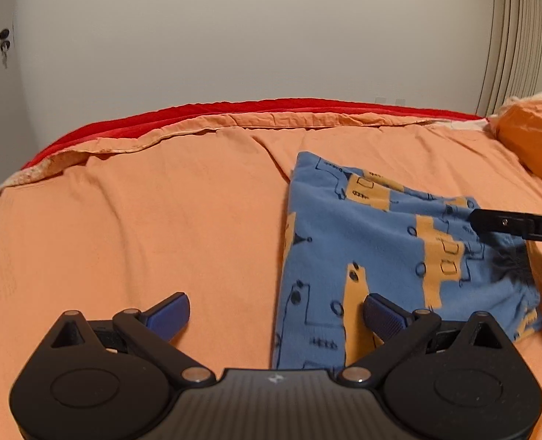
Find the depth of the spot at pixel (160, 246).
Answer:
21.1 centimeters
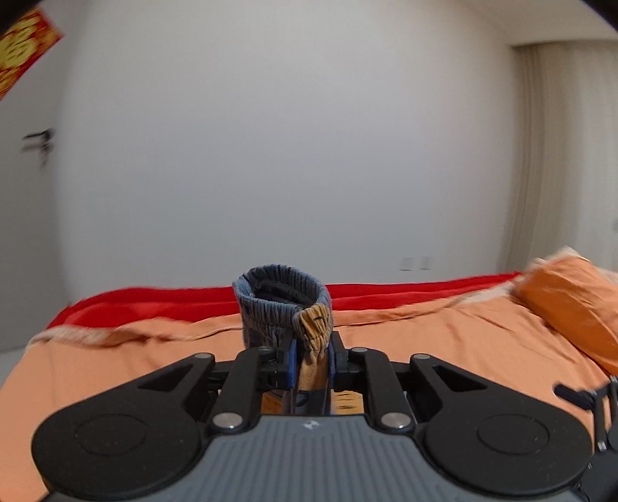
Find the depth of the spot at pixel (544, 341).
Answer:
43.6 centimeters
